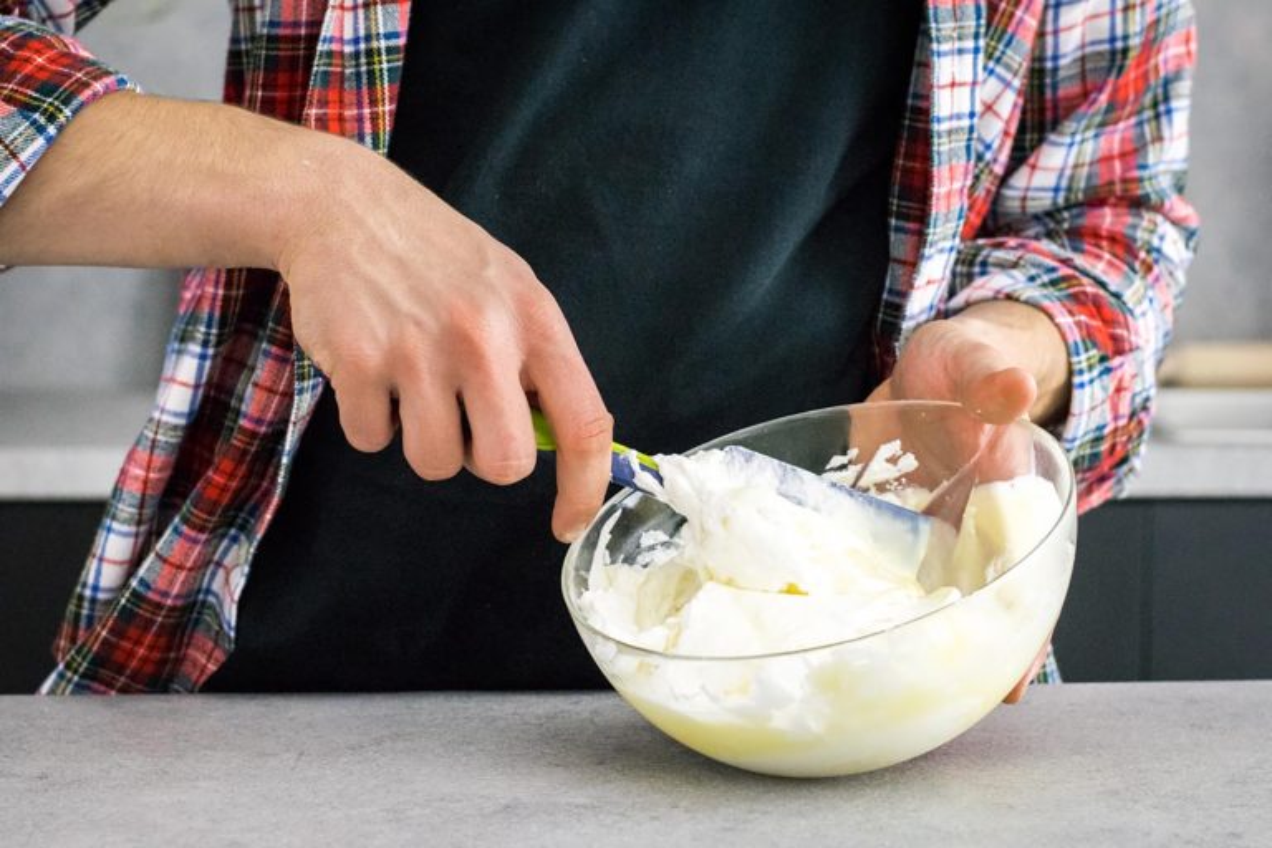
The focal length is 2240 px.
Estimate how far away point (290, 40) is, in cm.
113.7
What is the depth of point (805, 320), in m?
1.22
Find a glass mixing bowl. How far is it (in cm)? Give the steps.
Pixel: (865, 669)
Edges: (636, 709), (1074, 515)
Span in the image = √((1074 − 636)² + (709 − 515)²) = 479 px
Real span ≈ 19.9 cm
Distance = focal length × real span / span in the image = 2240 × 19.9 / 479 = 93.1 cm
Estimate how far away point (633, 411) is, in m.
1.20
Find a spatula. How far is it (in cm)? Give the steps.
Pixel: (766, 471)
Edges: (537, 438), (931, 520)
Span in the image = √((931 − 537)² + (520 − 438)²) = 402 px
Real span ≈ 18.5 cm
Distance = focal length × real span / span in the image = 2240 × 18.5 / 402 = 103.1 cm
